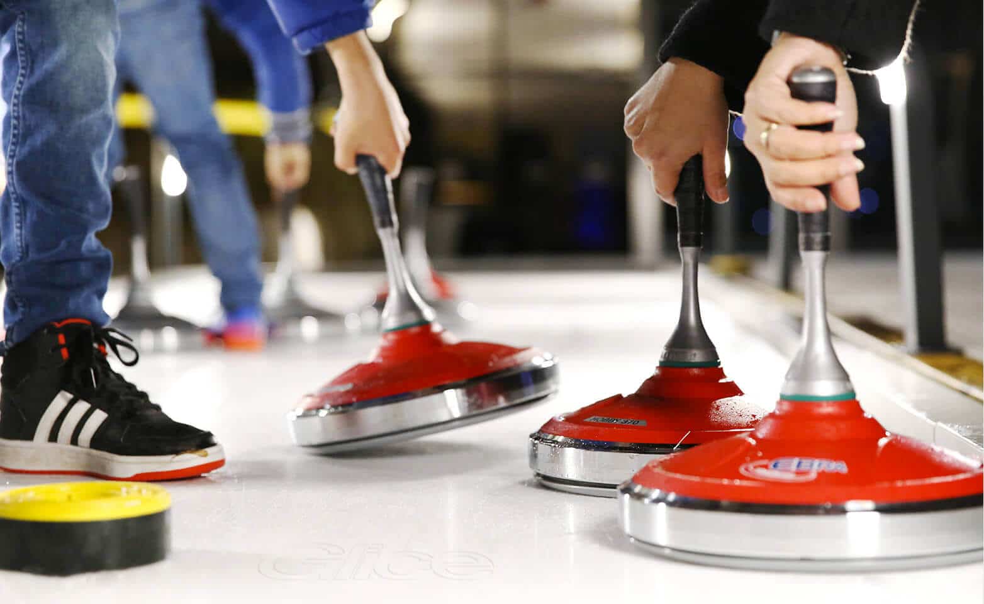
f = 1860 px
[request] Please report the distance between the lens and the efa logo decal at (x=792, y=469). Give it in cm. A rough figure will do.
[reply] Close to 134 cm.
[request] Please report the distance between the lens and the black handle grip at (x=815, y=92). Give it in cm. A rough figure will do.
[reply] Close to 130 cm.
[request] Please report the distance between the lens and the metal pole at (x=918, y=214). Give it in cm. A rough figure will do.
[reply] Close to 246 cm.
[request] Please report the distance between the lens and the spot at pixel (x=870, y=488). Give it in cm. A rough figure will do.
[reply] Close to 132 cm.
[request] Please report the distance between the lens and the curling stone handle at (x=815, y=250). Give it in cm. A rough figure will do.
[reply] Close to 135 cm.
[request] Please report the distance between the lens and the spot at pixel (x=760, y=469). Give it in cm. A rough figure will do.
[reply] Close to 135 cm.
